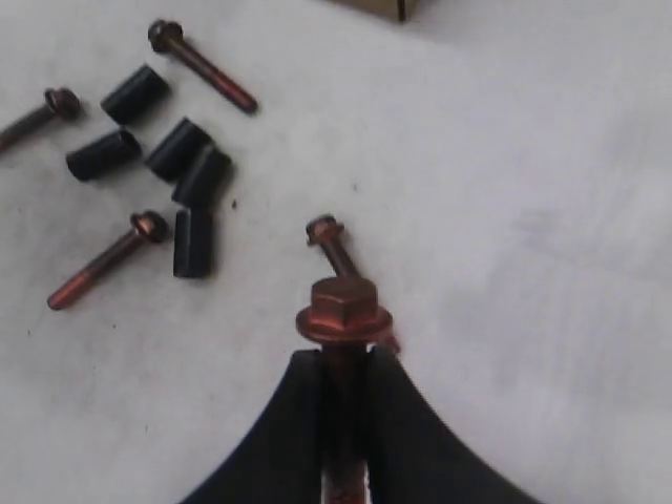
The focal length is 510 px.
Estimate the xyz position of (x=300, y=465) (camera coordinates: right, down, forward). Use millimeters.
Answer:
(-6, 33, 73)

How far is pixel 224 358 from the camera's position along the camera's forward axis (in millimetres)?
250

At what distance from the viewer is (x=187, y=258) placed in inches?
9.84

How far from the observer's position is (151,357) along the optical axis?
25.6cm

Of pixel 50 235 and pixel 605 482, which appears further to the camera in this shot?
pixel 50 235

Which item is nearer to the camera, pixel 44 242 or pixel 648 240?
pixel 648 240

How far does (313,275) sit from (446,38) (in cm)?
13.2

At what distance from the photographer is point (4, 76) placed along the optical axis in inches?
11.65

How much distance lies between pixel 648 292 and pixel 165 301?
0.22 metres

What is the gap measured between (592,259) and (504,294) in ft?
0.13

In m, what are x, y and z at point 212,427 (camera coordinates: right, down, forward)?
(-0.060, 0.094, 0.245)

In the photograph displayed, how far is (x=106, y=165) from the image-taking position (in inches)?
10.72

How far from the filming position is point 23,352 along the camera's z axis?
0.27 metres

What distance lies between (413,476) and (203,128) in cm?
23.3

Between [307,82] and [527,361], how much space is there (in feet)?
0.56

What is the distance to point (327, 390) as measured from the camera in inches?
3.97

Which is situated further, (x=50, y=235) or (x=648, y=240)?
(x=50, y=235)

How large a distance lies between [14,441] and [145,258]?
4.42 inches

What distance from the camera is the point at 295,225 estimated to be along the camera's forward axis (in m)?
0.26

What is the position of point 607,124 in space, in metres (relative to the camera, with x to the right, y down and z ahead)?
(0.118, -0.046, 0.230)

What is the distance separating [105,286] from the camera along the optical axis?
266 millimetres
